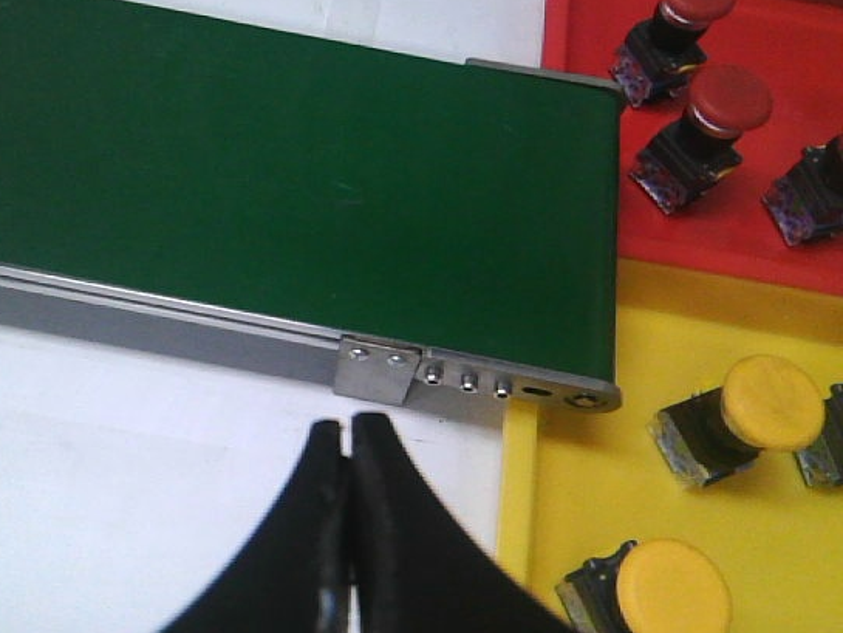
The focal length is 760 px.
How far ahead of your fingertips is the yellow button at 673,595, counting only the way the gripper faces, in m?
The along-axis distance from the fingertips to the yellow button at 673,595 works out to 0.101 metres.
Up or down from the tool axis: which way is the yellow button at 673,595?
To aim directly at the yellow button at 673,595, the end effector must shift, in its own frame, down.
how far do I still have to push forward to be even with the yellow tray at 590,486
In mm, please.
In the pointing direction, the distance still to close between the jaws and the yellow tray at 590,486 is 189 millimetres.
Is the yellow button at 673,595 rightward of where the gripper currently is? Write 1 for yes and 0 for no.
1
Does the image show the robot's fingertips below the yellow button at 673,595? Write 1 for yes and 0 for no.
0.
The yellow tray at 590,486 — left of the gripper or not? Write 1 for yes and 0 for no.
0
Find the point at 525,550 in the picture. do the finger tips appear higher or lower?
In the picture, the finger tips appear higher than the point at 525,550.
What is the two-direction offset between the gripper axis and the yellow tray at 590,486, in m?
The in-plane displacement from the gripper axis to the yellow tray at 590,486 amounts to 0.110 metres to the right and 0.143 metres down.
